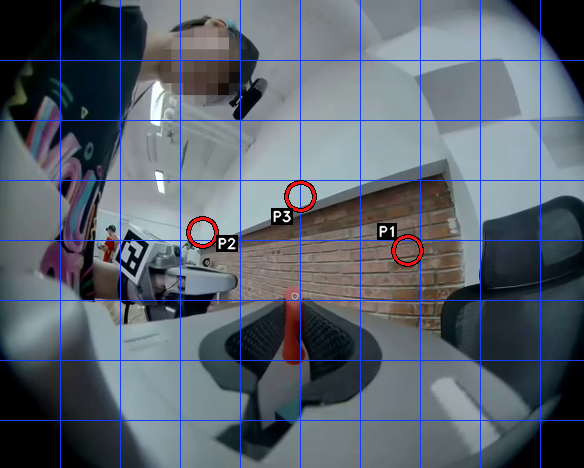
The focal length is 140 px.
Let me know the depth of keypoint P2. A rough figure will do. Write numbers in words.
Three hundred fifty-two centimetres
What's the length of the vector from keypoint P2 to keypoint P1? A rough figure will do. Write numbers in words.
Four hundred thirty-four centimetres
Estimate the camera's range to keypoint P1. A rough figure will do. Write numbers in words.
Forty-five centimetres
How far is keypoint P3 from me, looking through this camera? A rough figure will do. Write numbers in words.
Seventy-seven centimetres
